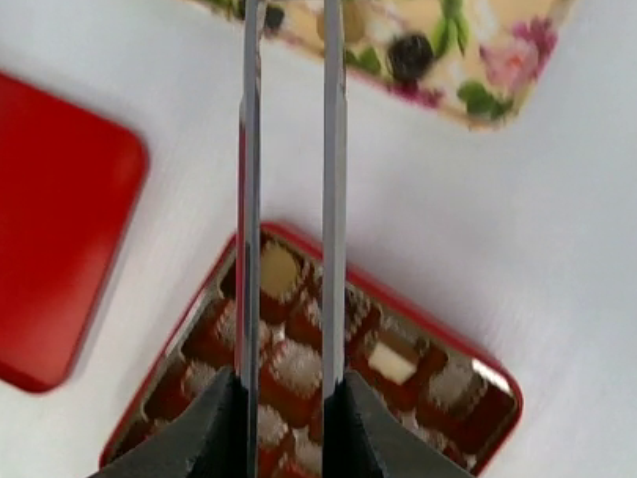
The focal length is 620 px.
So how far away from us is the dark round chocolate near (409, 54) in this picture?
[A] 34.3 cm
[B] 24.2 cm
[A]
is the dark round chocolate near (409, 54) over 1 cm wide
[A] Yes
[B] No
[A]
